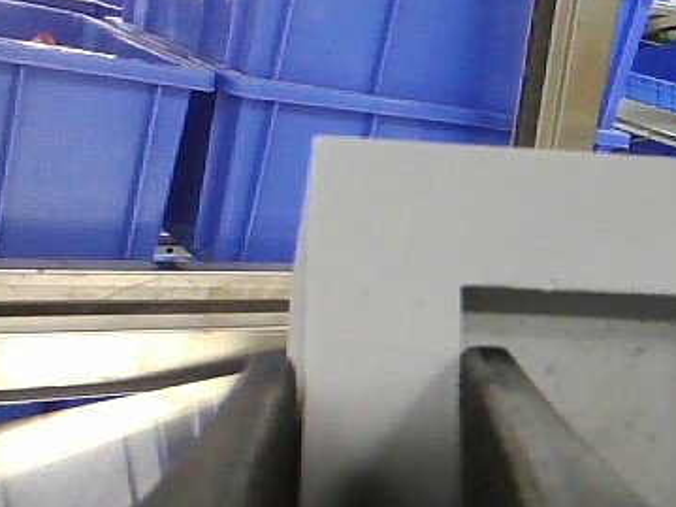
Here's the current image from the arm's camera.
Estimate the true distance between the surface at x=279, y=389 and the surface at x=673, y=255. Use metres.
About 0.06 m

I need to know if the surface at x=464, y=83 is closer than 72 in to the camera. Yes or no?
Yes

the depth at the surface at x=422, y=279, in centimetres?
About 13 cm

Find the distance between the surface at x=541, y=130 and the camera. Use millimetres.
About 806 mm

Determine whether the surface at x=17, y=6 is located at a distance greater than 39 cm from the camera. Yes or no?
Yes

